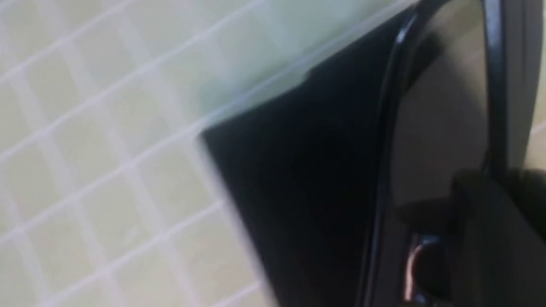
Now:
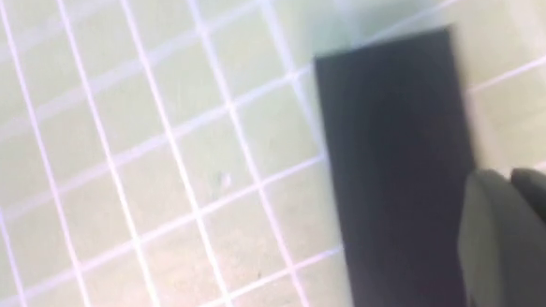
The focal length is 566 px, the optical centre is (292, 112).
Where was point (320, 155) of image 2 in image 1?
[221, 199]
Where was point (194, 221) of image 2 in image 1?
[102, 277]
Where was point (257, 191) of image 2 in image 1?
[163, 241]
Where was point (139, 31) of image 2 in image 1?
[40, 94]
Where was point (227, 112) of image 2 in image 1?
[129, 166]
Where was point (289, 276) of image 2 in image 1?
out of view
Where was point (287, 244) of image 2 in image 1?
[195, 292]
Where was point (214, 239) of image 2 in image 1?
[124, 294]
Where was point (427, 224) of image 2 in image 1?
[313, 257]
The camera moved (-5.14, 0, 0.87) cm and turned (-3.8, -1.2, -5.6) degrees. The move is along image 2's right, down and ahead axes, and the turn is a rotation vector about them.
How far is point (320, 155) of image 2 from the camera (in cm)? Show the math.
Same point in image 1: (221, 199)
Lens distortion: small
Without the rotation = (221, 199) rotated by (3.8, 1.2, 5.6) degrees = (227, 154)
Disparity in x = 227 - 320 = -93 px
Pixels from centre = 227 - 292 = -65 px
Depth = (focal length * move right - pixels from centre * move ahead) / disparity = (566 * (-5.14) - (-65) * 0.87) / (-93) = (-2909.24 - (-56.55)) / (-93) = -2852.69 / (-93) = 30.7 cm
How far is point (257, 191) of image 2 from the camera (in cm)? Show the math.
Same point in image 1: (163, 241)
Lens distortion: small
Without the rotation = (163, 241) rotated by (3.8, 1.2, 5.6) degrees = (167, 189)
Disparity in x = 167 - 257 = -90 px
Pixels from centre = 167 - 292 = -125 px
Depth = (focal length * move right - pixels from centre * move ahead) / disparity = (566 * (-5.14) - (-125) * 0.87) / (-90) = (-2909.24 - (-108.75)) / (-90) = -2800.49 / (-90) = 31.1 cm
